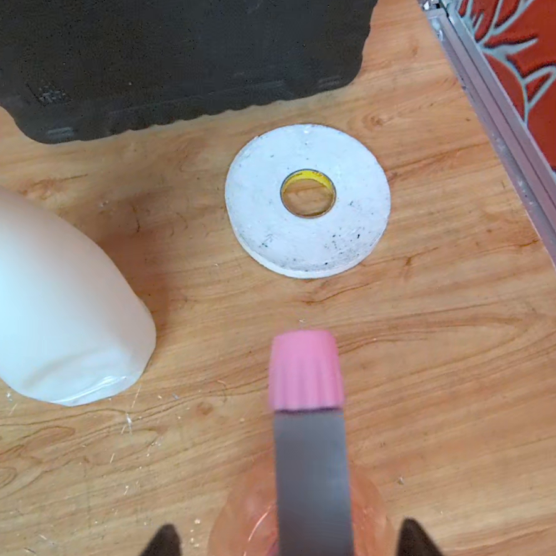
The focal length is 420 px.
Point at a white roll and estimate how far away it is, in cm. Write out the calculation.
Pixel: (305, 248)
Endpoints: (229, 219), (387, 182)
Size in pixels = √((387 - 229)² + (219 - 182)²) = 162 px
Real size ≈ 12.0 cm
Distance = focal length · real size / size in pixels = 420 · 12.0 / 162 = 31.1 cm
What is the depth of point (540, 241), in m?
0.309
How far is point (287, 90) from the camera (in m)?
0.338
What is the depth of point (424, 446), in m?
0.259
